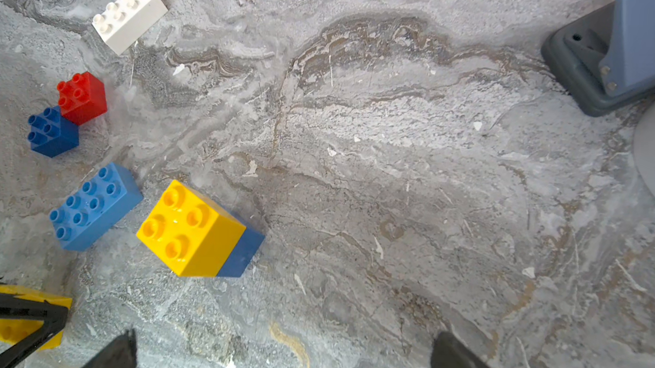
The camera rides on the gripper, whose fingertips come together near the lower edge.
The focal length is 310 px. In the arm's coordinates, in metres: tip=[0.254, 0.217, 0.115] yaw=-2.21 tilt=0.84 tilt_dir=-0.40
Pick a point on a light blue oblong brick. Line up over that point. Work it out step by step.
Light blue oblong brick: at (95, 207)
Going straight down, the gripper lands at: (330, 325)
Gap right in the picture ≈ -0.173 m
Gap up in the picture ≈ 0.075 m
Picture right, in the arm's axes = (cos(yaw), sin(yaw)) = (cos(-2.21), sin(-2.21)) = (-0.597, -0.803)
Picture up, in the arm's axes = (-sin(yaw), cos(yaw)) = (0.803, -0.597)
Move = gap right · picture right + gap up · picture up = -0.173 · (-0.597, -0.803) + 0.075 · (0.803, -0.597) = (0.164, 0.094) m
New position = tip + move = (0.254, 0.217) + (0.164, 0.094) = (0.418, 0.311) m
Length of the move = √(0.164² + 0.094²) = 0.189 m
Lined up before moving (within 0.02 m)? 0.189 ≥ 0.02, so no
